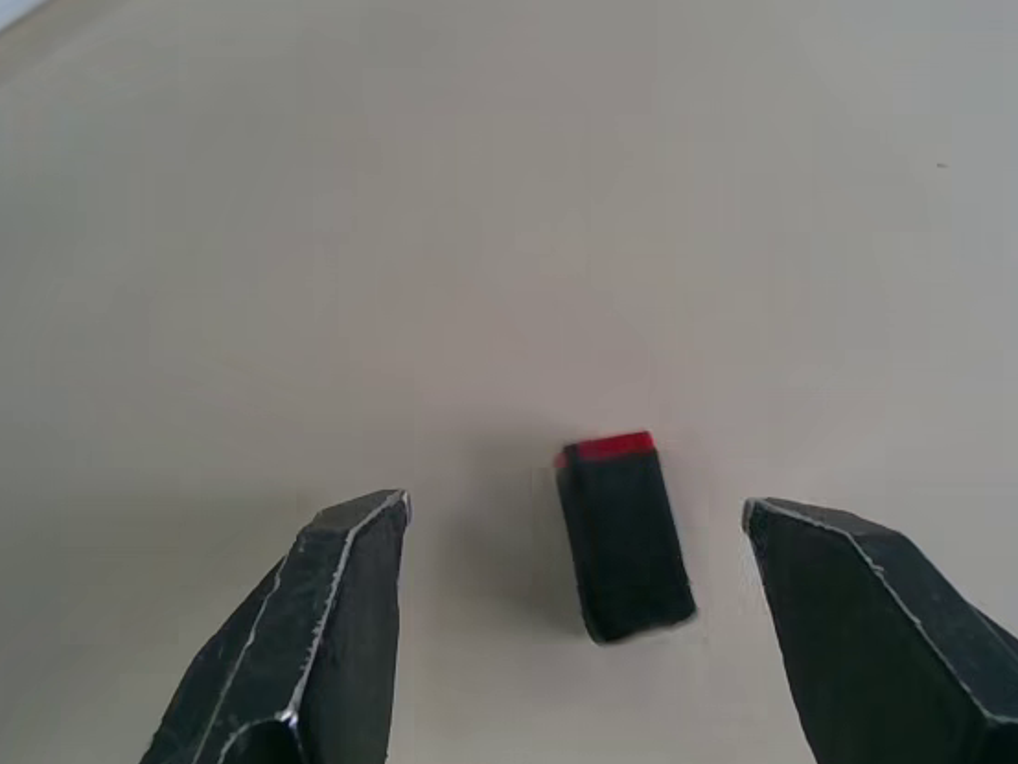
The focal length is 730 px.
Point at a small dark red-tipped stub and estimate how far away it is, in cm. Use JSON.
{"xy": [628, 558], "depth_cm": 11.1}
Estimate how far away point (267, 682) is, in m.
0.060
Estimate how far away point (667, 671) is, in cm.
10.9
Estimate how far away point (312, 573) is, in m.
0.071
